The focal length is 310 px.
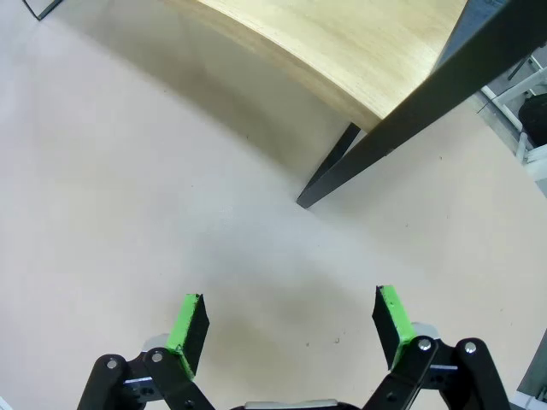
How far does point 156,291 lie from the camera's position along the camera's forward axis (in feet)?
0.764

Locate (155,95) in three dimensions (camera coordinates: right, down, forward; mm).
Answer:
(-108, -106, 254)

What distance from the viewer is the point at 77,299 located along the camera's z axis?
22.2 cm

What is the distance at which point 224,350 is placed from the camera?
23.3cm

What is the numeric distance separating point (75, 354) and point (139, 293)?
0.093 metres

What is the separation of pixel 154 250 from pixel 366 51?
21.0 cm

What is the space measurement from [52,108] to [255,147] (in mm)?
212

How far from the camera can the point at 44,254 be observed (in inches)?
8.77

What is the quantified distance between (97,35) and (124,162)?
160mm

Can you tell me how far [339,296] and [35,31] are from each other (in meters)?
0.456

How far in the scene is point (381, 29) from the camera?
0.344ft

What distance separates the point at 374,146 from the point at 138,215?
0.199 m

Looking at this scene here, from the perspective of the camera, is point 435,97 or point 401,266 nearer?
point 435,97

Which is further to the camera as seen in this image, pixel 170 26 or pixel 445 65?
pixel 170 26

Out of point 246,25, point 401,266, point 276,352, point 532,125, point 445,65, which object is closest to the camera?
point 445,65

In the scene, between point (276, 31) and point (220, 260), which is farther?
point (220, 260)

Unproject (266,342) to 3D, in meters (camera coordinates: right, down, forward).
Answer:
(-0.007, 0.108, 0.238)

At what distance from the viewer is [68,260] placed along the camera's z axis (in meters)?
0.226

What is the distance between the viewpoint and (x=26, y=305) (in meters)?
0.213

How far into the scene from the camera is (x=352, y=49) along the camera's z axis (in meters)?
0.101

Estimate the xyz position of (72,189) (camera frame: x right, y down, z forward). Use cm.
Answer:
(-18.1, -2.0, 23.4)

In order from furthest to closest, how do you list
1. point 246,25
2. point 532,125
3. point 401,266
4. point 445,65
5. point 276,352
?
point 532,125 > point 401,266 > point 276,352 > point 246,25 > point 445,65

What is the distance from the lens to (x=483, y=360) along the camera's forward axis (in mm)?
73
